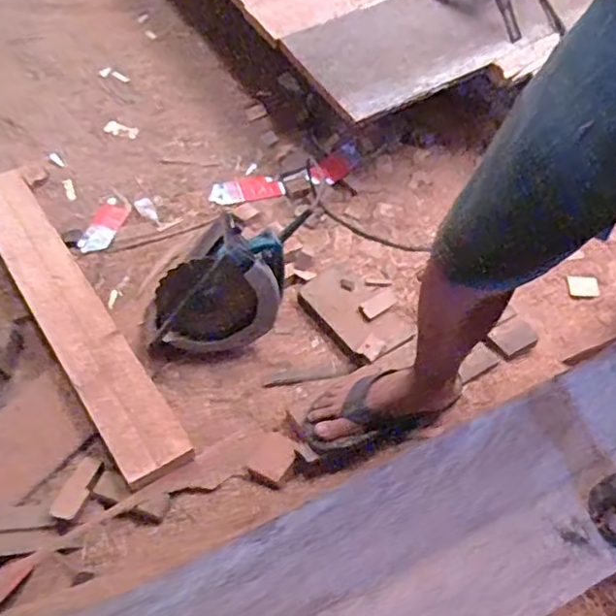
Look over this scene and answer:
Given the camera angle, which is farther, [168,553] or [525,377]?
[525,377]

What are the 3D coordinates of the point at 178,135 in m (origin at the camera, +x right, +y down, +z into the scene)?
(-0.317, -0.425, 1.527)

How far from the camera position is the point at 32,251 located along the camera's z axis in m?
1.284

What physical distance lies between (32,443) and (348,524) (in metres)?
0.960

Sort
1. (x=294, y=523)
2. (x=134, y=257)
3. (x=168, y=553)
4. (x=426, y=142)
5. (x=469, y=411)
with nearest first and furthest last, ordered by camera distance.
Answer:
1. (x=294, y=523)
2. (x=168, y=553)
3. (x=469, y=411)
4. (x=134, y=257)
5. (x=426, y=142)

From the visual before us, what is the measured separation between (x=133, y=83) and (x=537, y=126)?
1346mm

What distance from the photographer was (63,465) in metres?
1.024

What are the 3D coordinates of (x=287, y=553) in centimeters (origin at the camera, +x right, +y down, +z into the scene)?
(-0.7, 9.1, 22.3)

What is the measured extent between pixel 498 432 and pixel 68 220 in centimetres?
130.6

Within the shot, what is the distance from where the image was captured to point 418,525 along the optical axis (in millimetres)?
233

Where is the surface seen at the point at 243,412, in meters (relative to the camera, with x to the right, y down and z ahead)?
(-0.113, 0.186, 1.078)

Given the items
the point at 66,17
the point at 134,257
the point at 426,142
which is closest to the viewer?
the point at 134,257

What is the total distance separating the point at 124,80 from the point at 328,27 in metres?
0.575

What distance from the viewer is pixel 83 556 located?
0.913m

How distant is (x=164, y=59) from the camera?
165.4cm

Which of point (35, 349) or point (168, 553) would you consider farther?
point (35, 349)

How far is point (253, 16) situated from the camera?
1344mm

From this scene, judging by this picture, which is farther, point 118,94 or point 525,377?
point 118,94

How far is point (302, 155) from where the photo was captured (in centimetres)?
145.7

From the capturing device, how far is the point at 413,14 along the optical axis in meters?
1.399

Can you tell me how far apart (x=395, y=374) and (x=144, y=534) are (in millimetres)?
471

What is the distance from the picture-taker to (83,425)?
1.075 metres

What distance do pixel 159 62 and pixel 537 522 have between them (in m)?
1.660
